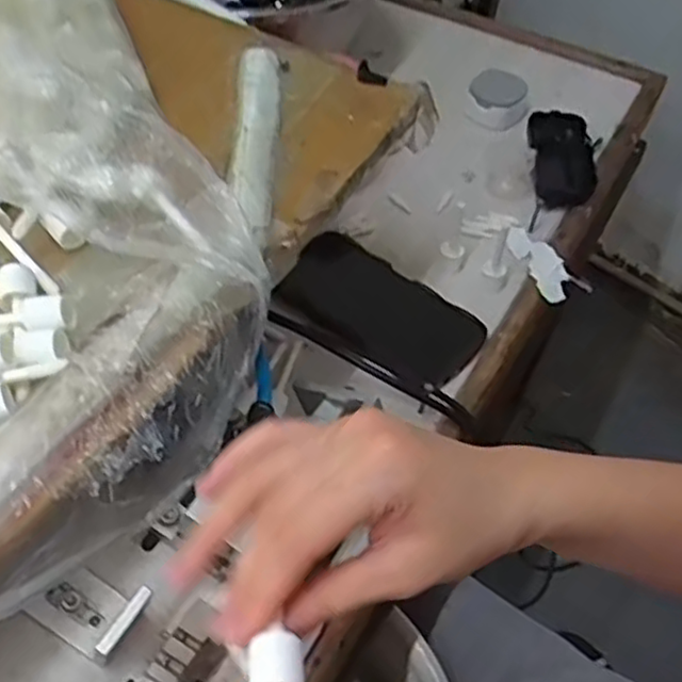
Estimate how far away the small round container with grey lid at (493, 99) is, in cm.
70.1
